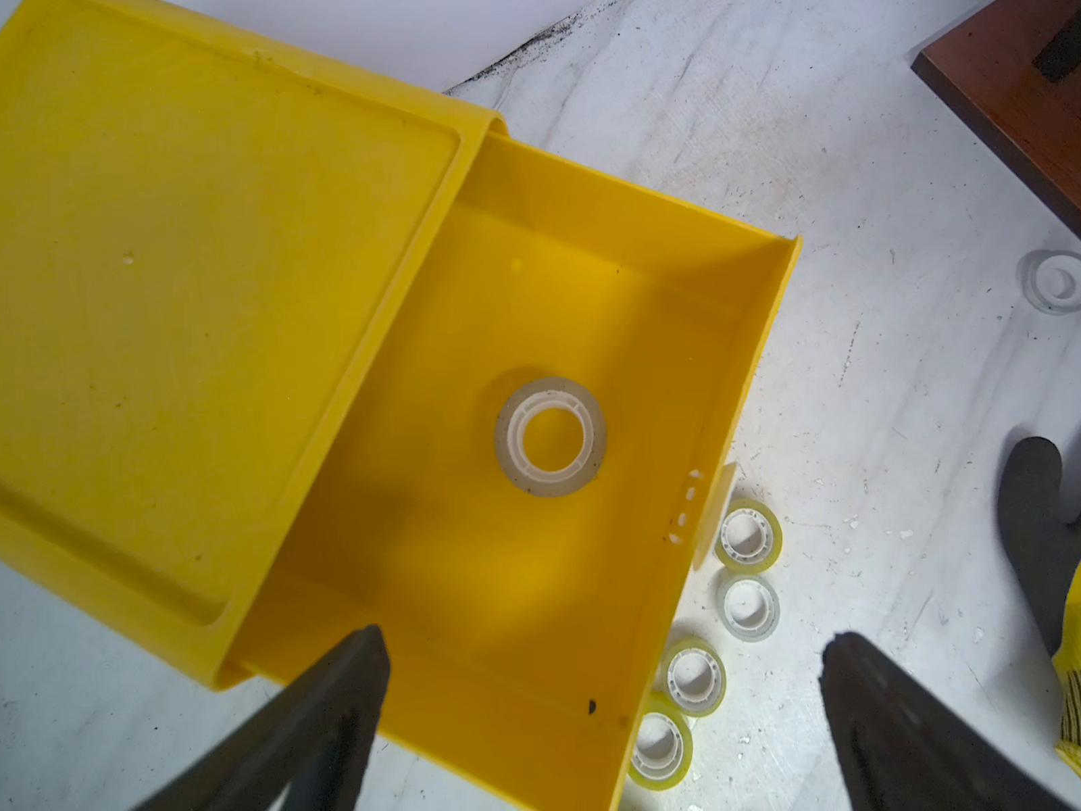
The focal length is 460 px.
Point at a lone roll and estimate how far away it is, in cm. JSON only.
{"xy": [1057, 280], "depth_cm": 36.1}
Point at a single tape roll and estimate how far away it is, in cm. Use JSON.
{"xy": [551, 438], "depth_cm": 19.8}
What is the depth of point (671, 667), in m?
0.309
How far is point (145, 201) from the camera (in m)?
0.161
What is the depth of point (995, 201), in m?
0.379
